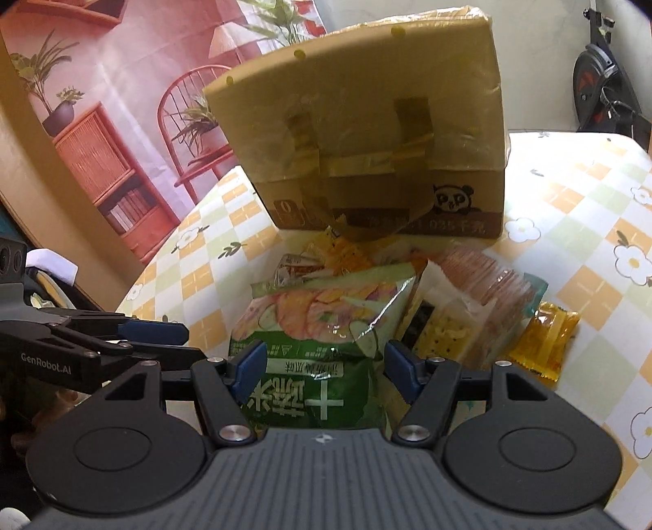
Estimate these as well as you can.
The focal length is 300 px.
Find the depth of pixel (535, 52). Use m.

0.916 m.

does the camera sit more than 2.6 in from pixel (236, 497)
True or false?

False

